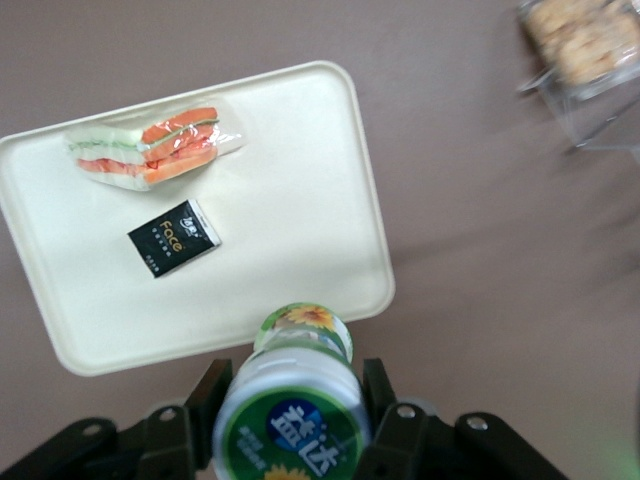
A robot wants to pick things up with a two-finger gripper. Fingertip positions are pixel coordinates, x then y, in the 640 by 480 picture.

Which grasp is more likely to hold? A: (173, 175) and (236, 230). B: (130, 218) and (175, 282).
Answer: B

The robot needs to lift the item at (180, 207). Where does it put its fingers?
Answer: [[138, 214], [208, 264]]

